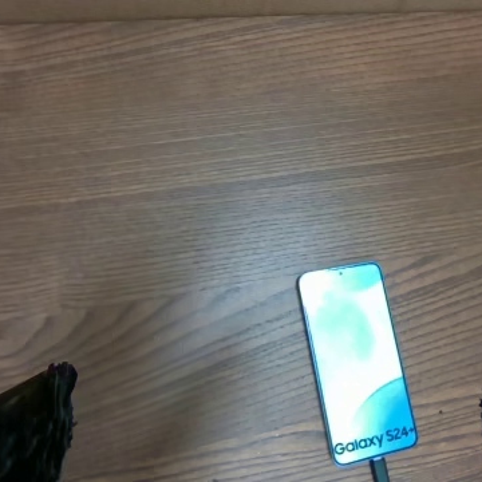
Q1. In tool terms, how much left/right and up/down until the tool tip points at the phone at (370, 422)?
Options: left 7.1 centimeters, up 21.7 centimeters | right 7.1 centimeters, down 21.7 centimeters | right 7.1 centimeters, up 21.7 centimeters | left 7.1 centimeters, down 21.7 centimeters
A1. right 7.1 centimeters, down 21.7 centimeters

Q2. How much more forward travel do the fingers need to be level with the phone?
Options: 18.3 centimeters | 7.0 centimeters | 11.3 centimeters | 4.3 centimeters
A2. 18.3 centimeters

